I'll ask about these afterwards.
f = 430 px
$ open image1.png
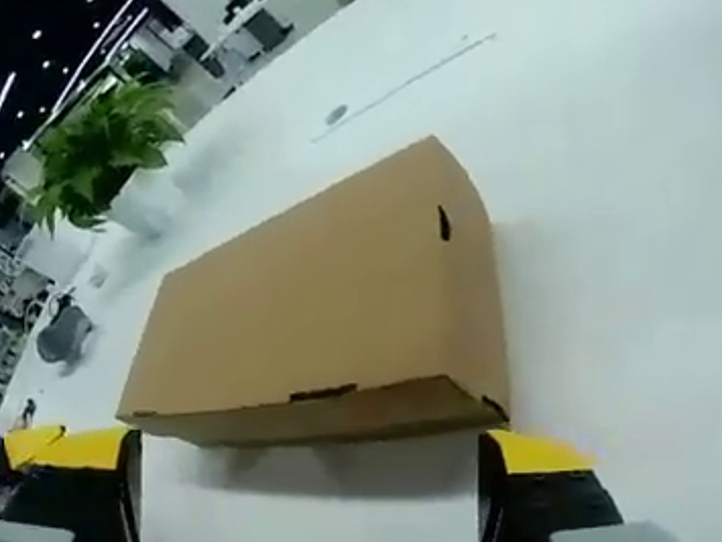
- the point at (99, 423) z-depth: 0.518 m
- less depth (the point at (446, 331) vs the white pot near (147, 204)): the point at (446, 331)
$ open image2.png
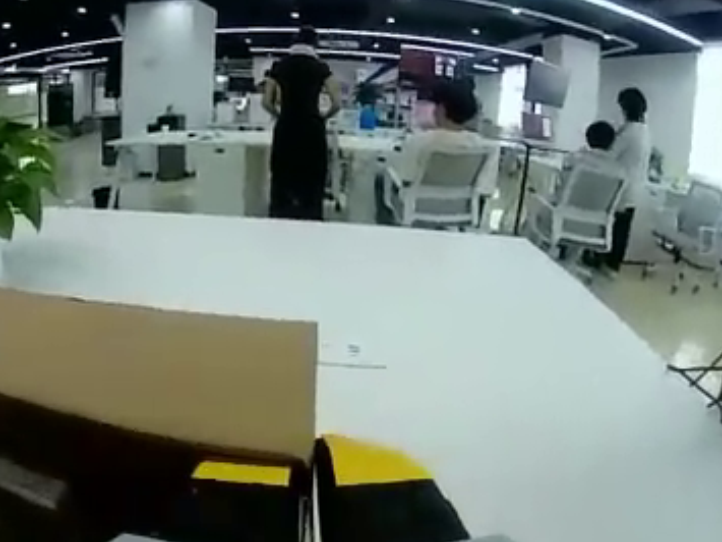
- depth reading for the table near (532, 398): 0.461 m
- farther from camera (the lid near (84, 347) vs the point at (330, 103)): the point at (330, 103)
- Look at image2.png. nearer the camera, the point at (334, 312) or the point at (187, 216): the point at (334, 312)
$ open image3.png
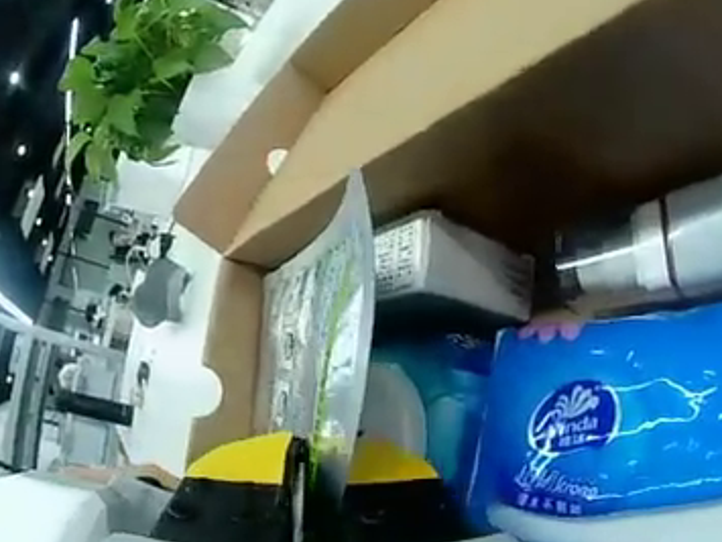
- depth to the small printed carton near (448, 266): 0.130 m
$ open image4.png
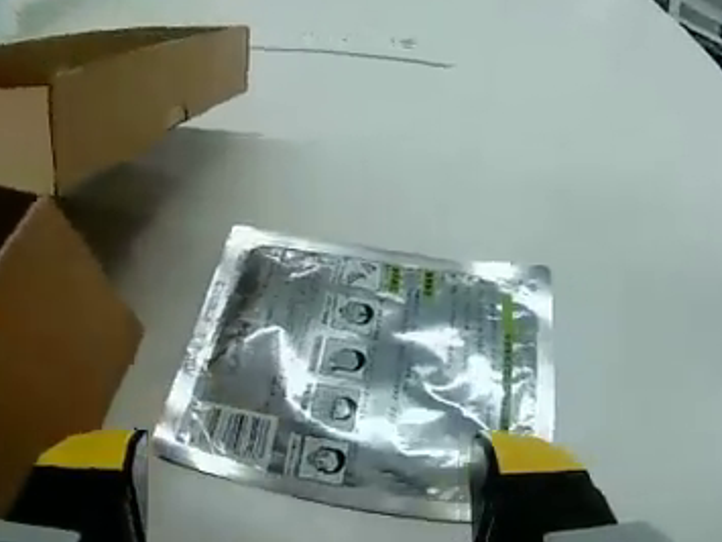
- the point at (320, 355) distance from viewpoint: 0.176 m
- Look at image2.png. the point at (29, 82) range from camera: 4.264 m
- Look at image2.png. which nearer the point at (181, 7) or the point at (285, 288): the point at (285, 288)
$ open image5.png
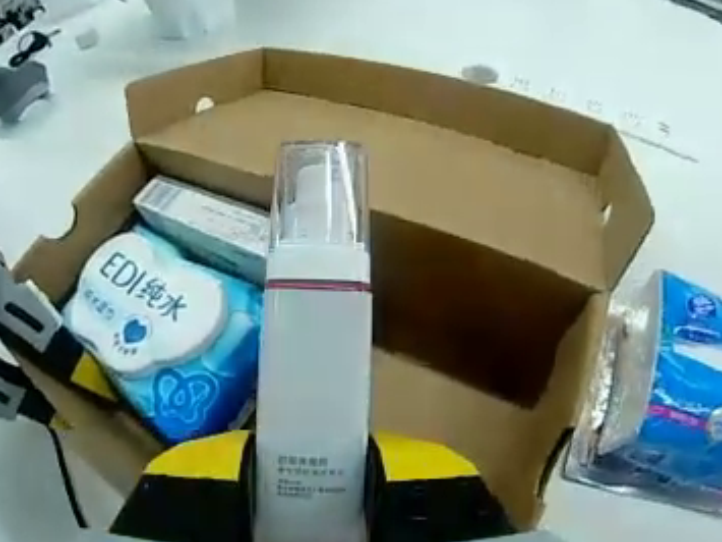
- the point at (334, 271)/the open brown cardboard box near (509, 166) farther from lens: the open brown cardboard box near (509, 166)
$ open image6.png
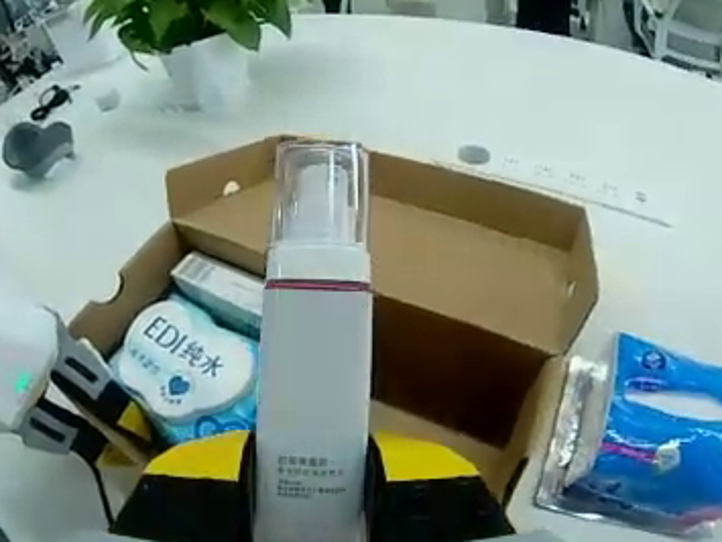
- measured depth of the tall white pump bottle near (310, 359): 0.101 m
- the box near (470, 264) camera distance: 0.290 m
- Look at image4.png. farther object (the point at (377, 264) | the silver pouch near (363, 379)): the point at (377, 264)
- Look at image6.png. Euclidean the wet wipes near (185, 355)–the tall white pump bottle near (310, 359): 0.189 m
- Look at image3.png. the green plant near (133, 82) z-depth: 0.495 m
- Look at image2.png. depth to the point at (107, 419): 0.085 m
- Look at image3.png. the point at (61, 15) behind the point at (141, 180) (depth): 1.829 m
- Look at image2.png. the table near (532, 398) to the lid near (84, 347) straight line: 0.473 m
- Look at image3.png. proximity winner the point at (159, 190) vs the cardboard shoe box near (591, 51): the cardboard shoe box near (591, 51)
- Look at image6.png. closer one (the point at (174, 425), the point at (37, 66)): the point at (174, 425)
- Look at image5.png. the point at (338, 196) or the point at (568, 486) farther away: the point at (568, 486)
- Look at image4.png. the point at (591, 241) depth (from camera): 0.216 m
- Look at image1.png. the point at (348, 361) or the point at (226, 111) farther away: the point at (226, 111)
